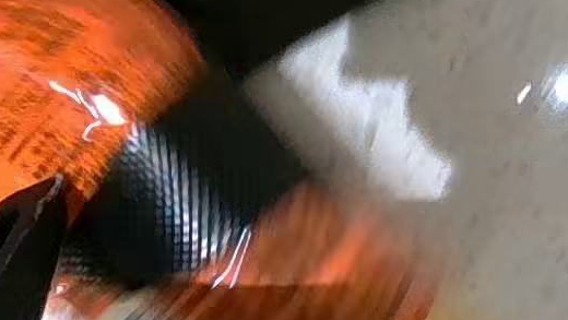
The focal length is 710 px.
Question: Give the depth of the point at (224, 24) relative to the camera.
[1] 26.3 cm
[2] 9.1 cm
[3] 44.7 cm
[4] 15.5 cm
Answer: 4

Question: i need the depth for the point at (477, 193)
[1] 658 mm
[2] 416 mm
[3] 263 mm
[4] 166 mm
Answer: 4

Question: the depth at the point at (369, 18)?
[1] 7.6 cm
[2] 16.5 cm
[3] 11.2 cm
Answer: 2

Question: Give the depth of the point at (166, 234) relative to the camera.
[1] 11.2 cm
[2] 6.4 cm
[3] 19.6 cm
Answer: 1

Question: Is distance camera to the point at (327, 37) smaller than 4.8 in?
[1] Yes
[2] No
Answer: 2

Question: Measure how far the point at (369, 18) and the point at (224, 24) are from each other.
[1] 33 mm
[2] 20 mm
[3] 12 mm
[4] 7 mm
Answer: 1

